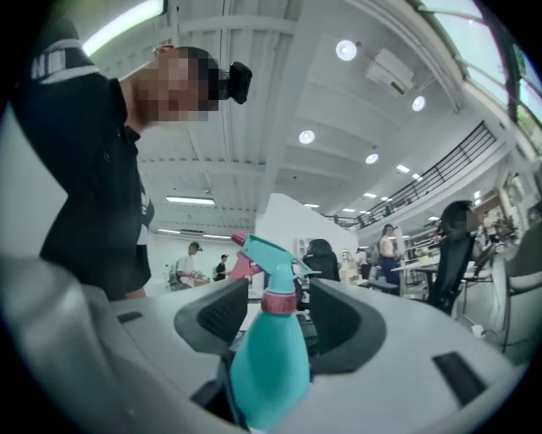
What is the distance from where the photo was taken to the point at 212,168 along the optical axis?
1952 millimetres

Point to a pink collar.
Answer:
(278, 302)
